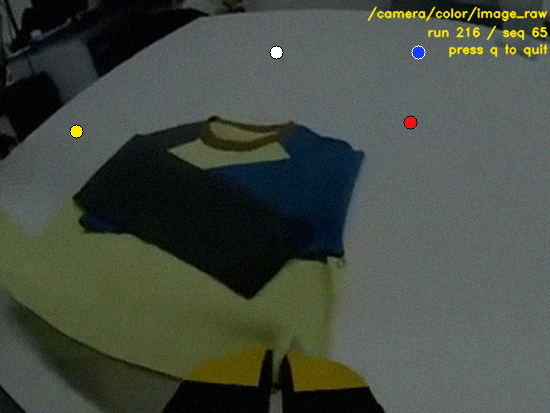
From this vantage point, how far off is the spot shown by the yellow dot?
542 mm
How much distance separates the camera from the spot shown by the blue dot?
612 mm
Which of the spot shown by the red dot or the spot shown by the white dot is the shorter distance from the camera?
The spot shown by the red dot
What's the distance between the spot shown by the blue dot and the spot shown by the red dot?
311 mm
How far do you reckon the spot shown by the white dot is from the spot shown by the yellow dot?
448 mm
